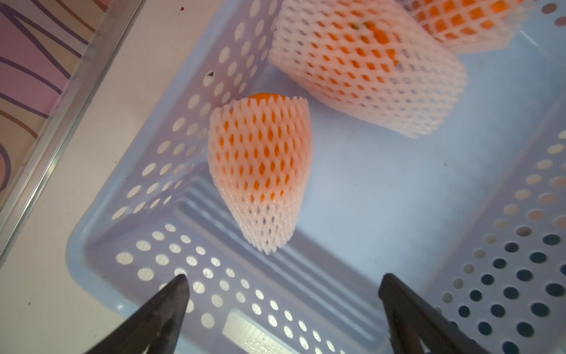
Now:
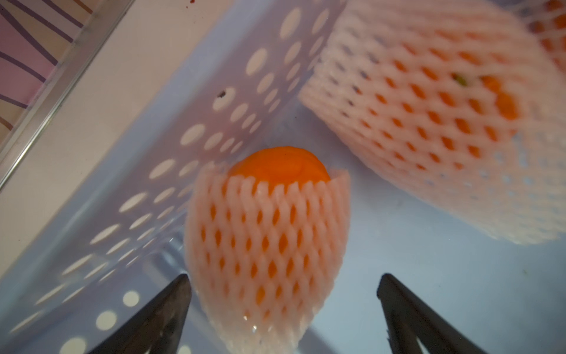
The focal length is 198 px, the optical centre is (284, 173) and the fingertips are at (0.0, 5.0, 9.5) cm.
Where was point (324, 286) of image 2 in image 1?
[296, 163]
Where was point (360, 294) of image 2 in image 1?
[333, 198]
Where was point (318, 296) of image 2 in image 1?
[297, 171]
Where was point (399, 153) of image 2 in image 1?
[332, 78]
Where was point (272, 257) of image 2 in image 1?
[265, 143]
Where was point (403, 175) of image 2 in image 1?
[339, 95]
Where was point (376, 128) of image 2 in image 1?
[316, 65]
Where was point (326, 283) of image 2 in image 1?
[300, 162]
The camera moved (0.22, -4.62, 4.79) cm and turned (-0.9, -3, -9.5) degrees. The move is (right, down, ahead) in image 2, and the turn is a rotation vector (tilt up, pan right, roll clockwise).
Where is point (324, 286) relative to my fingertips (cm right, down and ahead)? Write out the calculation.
In image 1: (296, 163)
Lens distortion: small
With the camera's turn undone = (296, 163) rotated by (0.9, 3, 9.5) degrees = (308, 163)
Shift in y = 163 - 286 = -123 px
Pixels from centre = 163 - 173 = -10 px
Depth = (focal length * move down - pixels from centre * move ahead) / shift = (198 * (-4.62) - (-10) * 4.79) / (-123) = (-914.76 - (-47.9)) / (-123) = -866.86 / (-123) = 7.0 cm
Right of the camera ~ 1.4 cm
Down from the camera ~ 3.8 cm
From the fingertips = (right, down, depth) - fingertips = (1.4, 3.8, 7.0) - (0.0, 5.0, 9.5) = (1.4, -1.2, -2.5) cm
Would the fingertips close on that exact spot? no
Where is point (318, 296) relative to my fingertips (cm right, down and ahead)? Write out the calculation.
In image 1: (297, 171)
Lens distortion: small
With the camera's turn undone = (297, 171) rotated by (0.9, 3, 9.5) degrees = (308, 171)
Shift in y = 171 - 296 = -125 px
Pixels from centre = 171 - 173 = -2 px
Depth = (focal length * move down - pixels from centre * move ahead) / shift = (198 * (-4.62) - (-2) * 4.79) / (-125) = (-914.76 - (-9.58)) / (-125) = -905.18 / (-125) = 7.2 cm
Right of the camera ~ 1.2 cm
Down from the camera ~ 4.2 cm
From the fingertips = (right, down, depth) - fingertips = (1.2, 4.2, 7.2) - (0.0, 5.0, 9.5) = (1.2, -0.8, -2.3) cm
Would the fingertips close on that exact spot? maybe
